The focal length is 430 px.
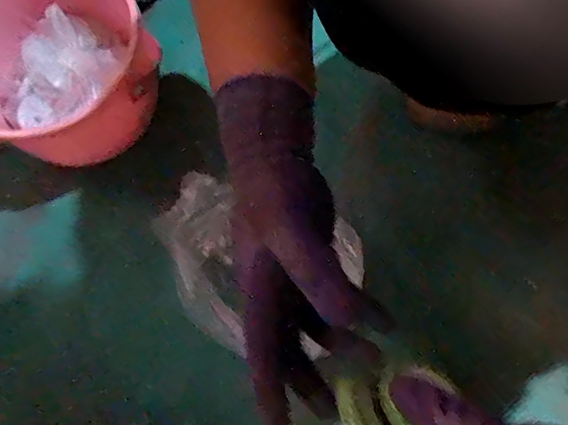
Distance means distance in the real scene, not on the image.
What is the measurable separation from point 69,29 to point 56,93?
8.0cm

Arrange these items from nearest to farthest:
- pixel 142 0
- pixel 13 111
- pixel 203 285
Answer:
1. pixel 203 285
2. pixel 13 111
3. pixel 142 0

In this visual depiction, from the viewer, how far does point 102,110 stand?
0.436 m

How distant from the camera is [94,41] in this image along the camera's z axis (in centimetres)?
52.7

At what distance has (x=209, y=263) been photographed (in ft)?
1.594

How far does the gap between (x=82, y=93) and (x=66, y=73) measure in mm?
35

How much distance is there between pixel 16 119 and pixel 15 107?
0.022 meters

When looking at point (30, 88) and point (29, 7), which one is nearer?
point (30, 88)

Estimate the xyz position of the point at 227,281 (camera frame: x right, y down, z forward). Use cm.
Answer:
(-6.6, 8.0, 49.5)

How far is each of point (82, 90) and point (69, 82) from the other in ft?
0.069

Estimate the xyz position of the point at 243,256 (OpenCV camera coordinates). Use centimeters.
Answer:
(-4.7, 5.2, 49.5)

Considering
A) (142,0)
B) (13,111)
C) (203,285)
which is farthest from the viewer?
(142,0)

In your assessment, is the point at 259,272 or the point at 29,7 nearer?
the point at 259,272

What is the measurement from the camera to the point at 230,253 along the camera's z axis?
49.1cm

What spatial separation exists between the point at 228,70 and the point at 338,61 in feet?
0.368

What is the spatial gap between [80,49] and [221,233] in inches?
11.28

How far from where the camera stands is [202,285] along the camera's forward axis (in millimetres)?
487

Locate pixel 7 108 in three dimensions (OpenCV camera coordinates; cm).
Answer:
(-34.7, -13.0, 52.7)

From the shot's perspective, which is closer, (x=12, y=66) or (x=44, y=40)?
(x=44, y=40)

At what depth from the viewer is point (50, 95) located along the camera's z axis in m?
0.524

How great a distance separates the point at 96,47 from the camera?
52.8 cm

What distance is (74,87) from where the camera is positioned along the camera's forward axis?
0.510 m

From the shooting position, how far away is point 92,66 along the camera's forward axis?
1.722 feet
